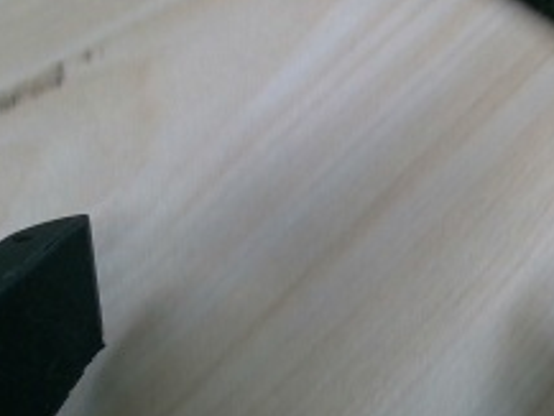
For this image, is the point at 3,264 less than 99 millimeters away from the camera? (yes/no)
yes
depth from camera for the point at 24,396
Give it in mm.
Its depth is about 70 millimeters.
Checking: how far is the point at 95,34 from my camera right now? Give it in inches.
It's roughly 5.3 inches from the lens.
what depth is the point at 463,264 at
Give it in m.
Estimated at 0.109 meters.
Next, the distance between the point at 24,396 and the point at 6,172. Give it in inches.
Estimated: 2.5 inches.
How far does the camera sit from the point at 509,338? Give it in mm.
It's roughly 103 millimeters from the lens.
